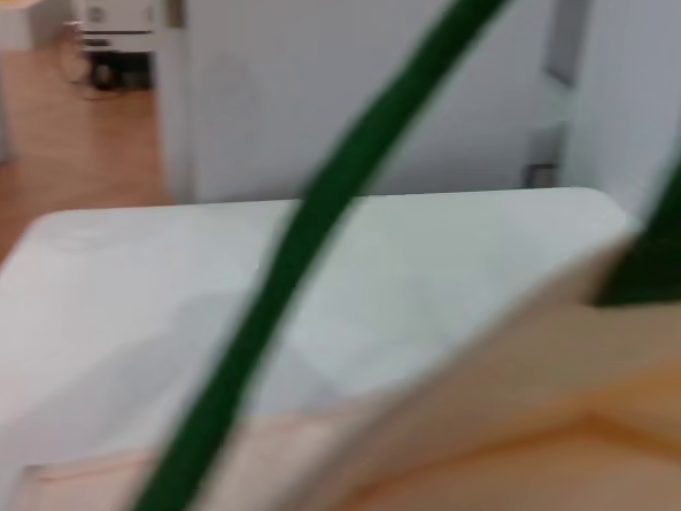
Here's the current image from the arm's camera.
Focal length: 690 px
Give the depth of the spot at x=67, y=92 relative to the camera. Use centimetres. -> 336.0
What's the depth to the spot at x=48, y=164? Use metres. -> 2.536
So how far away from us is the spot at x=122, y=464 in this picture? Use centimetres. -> 40.0
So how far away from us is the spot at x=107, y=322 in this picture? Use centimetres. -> 53.4
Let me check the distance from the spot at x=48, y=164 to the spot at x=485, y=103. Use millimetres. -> 2160
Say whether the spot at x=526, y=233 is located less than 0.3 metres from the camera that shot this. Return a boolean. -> false
